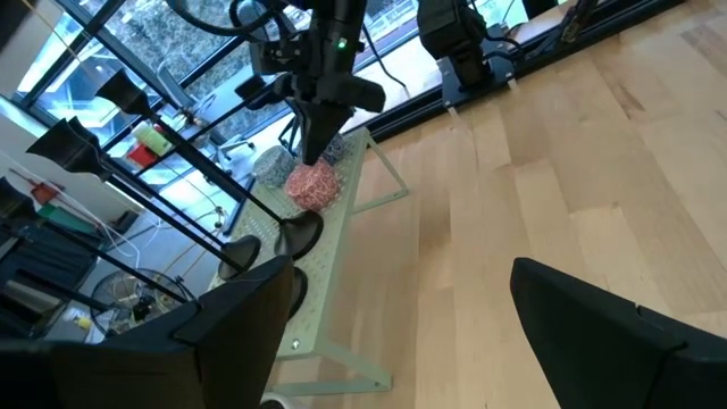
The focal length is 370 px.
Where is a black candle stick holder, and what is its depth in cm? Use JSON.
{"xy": [301, 227], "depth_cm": 42.0}
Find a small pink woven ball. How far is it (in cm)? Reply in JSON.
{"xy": [311, 185], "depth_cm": 42.2}
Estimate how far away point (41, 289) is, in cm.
283.9
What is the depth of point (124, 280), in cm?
222.2
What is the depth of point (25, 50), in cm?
333.5
